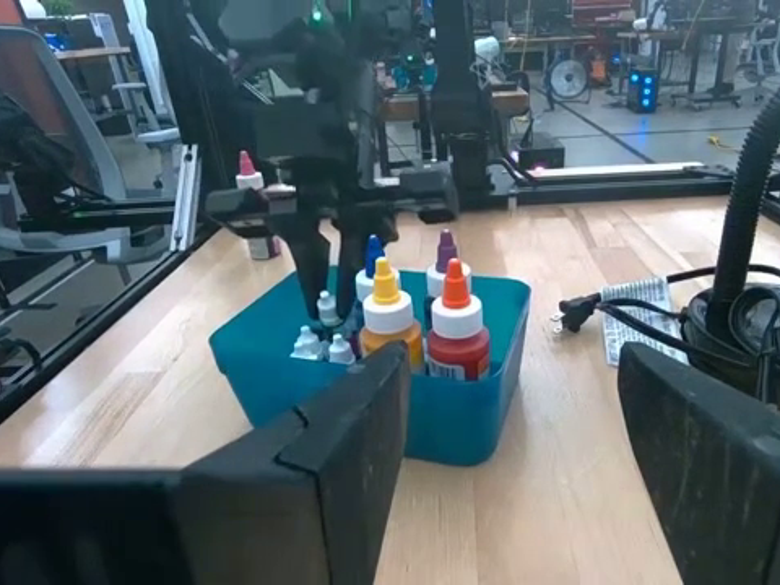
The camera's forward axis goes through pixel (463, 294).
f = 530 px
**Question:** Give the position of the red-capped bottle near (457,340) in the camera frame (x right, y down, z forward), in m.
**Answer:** (-0.005, 0.024, 0.272)

